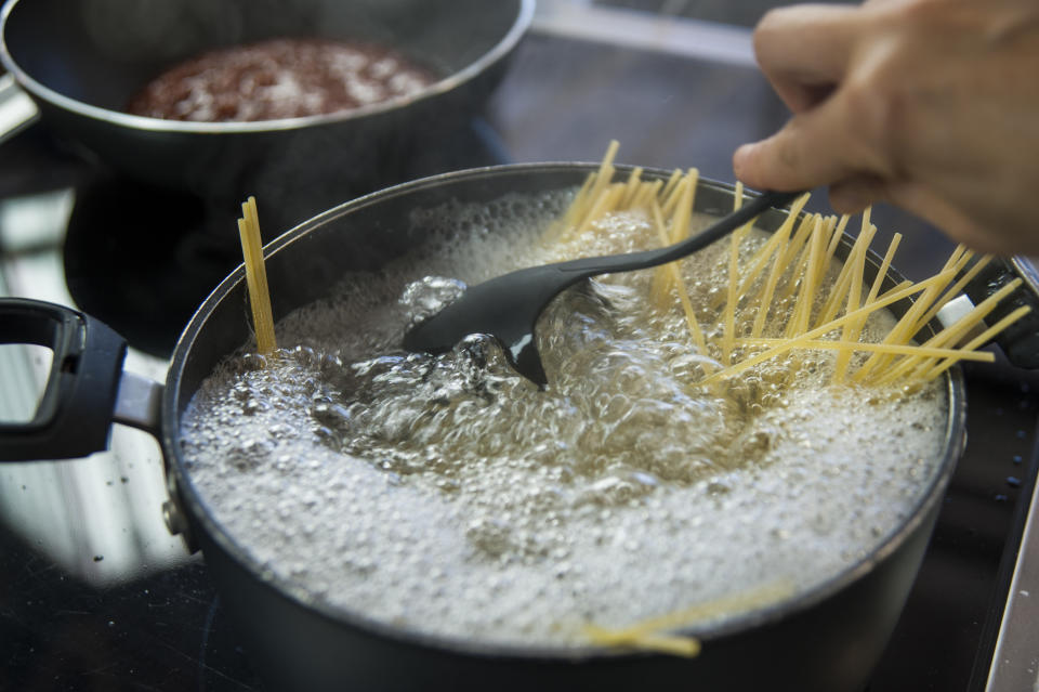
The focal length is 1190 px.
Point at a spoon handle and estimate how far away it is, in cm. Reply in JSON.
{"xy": [679, 247], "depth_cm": 37.9}
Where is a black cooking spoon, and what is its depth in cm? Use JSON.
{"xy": [543, 283], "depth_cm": 40.7}
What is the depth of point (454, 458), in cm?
38.1
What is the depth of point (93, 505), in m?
0.454
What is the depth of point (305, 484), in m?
0.353
